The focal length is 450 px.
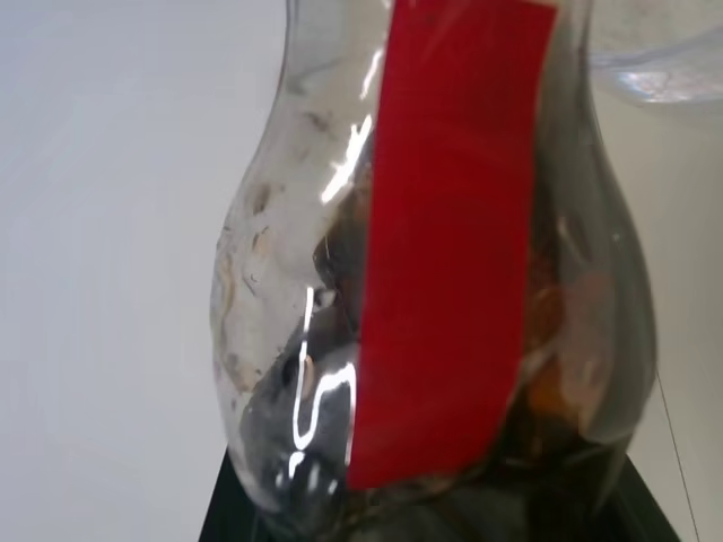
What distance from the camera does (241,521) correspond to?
0.060m

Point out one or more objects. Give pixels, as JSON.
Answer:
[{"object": "red label", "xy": [452, 237]}]

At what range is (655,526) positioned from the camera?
6.7 centimetres

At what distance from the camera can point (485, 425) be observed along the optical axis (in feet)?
0.207

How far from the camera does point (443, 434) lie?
62 mm
